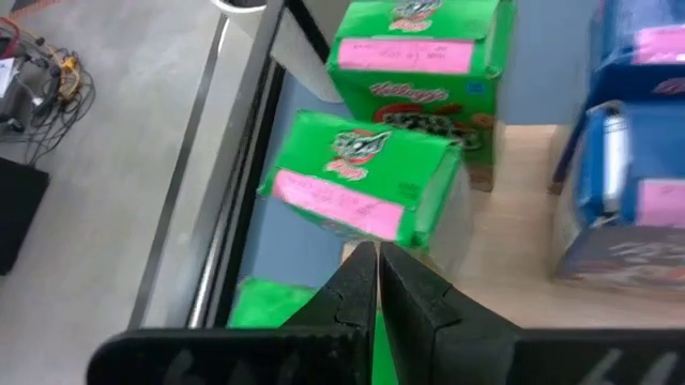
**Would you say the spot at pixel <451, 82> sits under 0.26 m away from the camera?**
Yes

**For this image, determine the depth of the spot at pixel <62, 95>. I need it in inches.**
About 90 in

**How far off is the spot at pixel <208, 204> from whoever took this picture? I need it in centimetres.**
About 13 cm

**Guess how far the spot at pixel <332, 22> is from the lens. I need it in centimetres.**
About 24 cm

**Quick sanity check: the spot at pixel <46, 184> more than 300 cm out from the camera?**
No

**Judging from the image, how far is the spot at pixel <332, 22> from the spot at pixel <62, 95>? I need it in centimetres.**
About 282 cm

